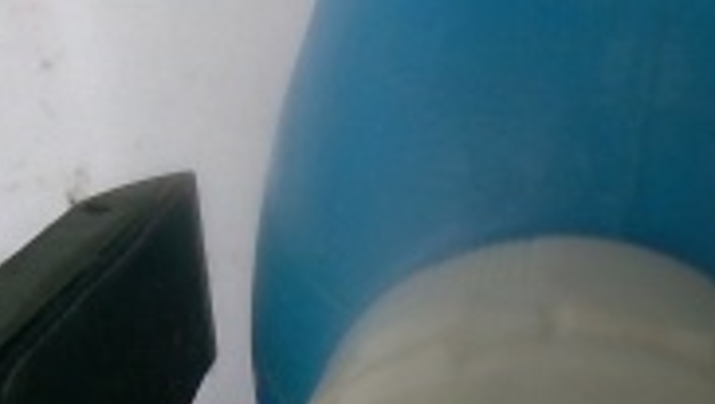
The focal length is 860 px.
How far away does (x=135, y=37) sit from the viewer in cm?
24.7

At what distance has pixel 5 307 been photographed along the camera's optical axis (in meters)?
0.074

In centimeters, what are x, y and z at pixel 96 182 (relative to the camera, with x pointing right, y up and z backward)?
(-7.5, 0.6, -26.4)

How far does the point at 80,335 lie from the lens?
0.250 ft

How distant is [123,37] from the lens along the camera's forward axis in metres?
0.248

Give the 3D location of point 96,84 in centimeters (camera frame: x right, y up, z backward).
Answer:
(-7.2, 3.4, -25.4)

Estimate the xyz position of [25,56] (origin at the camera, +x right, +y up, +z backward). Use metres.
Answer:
(-0.092, 0.041, -0.254)

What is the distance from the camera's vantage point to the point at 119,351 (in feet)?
0.273

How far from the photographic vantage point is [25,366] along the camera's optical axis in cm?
6.9

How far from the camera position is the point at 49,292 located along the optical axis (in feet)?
0.250

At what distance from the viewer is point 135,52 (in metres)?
0.249

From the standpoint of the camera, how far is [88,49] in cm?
25.1
